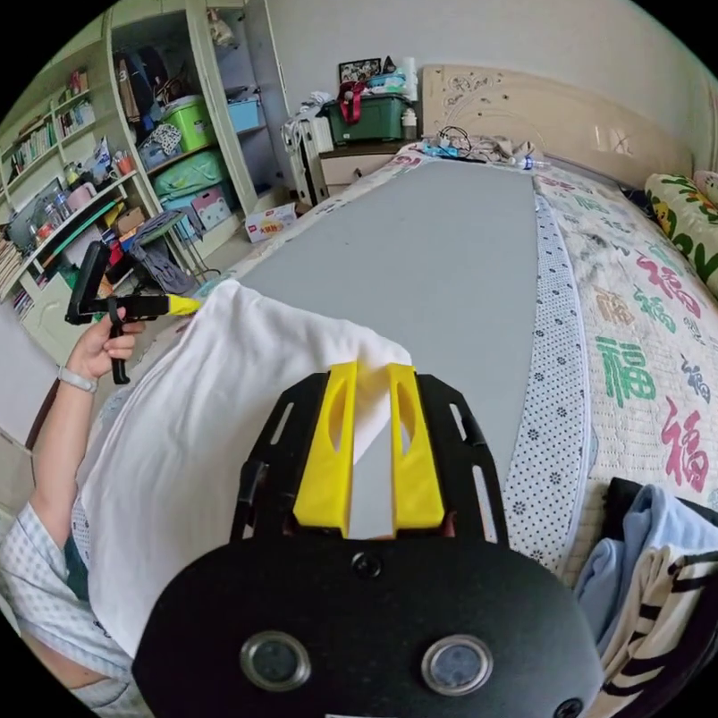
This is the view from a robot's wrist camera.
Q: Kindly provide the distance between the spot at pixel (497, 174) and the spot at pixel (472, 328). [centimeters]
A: 95.2 centimeters
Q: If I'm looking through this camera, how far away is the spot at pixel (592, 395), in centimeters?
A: 19.9 centimeters
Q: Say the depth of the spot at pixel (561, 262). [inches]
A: 13.3 inches
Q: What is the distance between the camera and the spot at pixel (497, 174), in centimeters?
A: 75.9 centimeters
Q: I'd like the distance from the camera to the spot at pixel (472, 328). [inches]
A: 10.4 inches
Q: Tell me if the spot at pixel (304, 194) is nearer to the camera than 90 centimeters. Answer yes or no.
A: no
